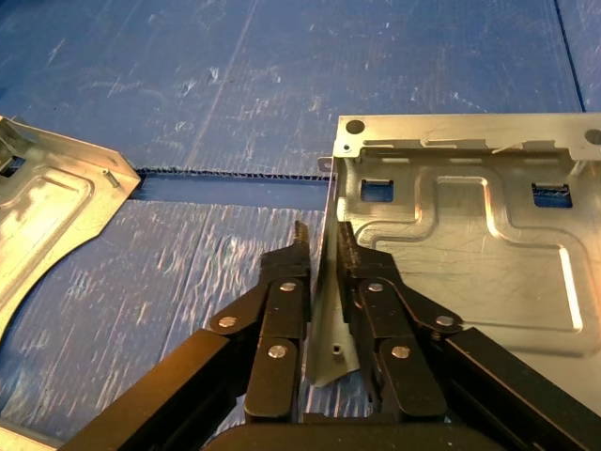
[INFO] further back: point column 508, row 381 or point column 7, row 333: Point column 7, row 333
[INFO] point column 214, row 200 vs point column 224, row 312 nearer camera: Point column 224, row 312
[INFO] point column 496, row 284 distance from lens: 148 mm
